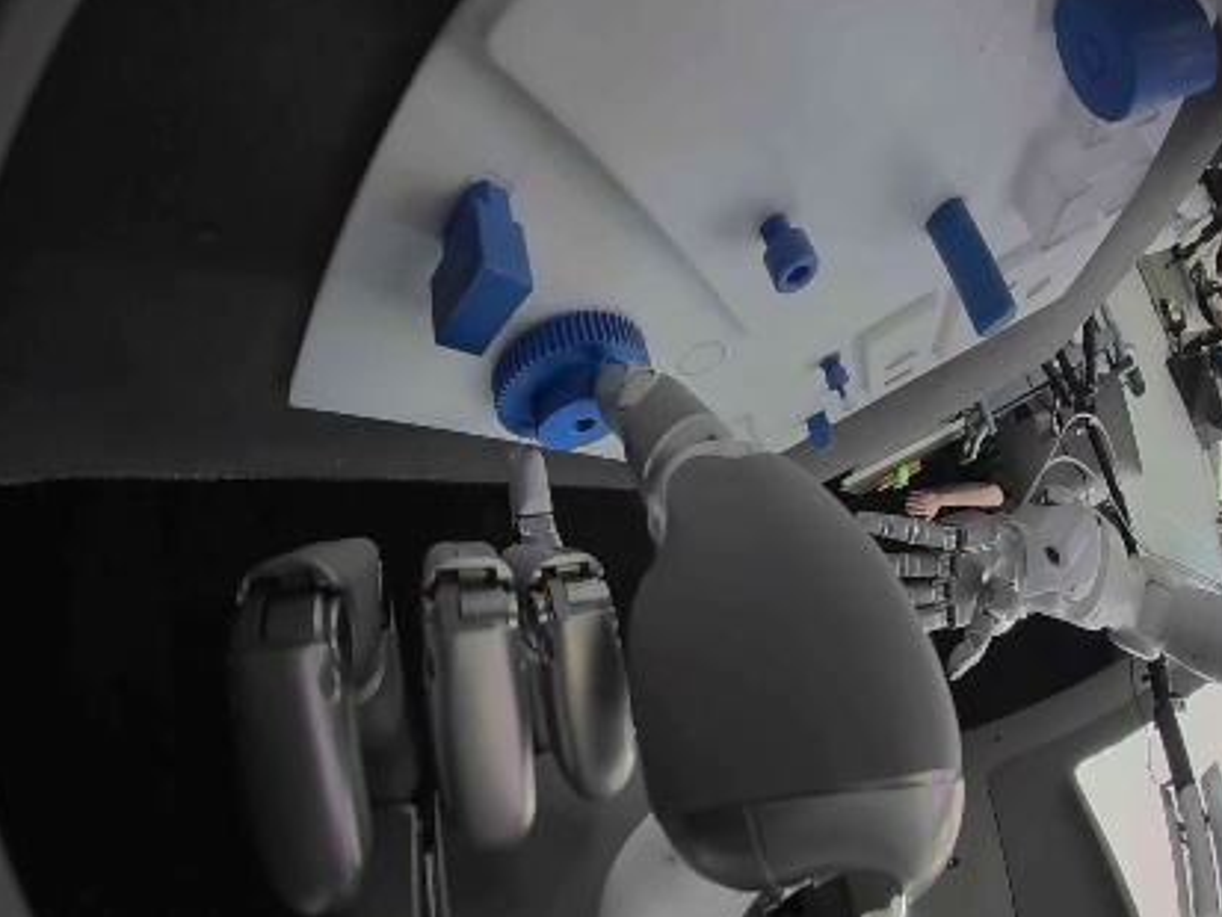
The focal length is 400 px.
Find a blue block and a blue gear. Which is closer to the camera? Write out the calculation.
Blue block: pixel (483, 276), depth ≈ 6.7 cm
Blue gear: pixel (545, 380), depth ≈ 12.9 cm
Depths: 6.7 < 12.9
Closer: blue block
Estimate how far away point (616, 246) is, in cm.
10.4
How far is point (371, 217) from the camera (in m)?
0.07
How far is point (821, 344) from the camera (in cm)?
20.0
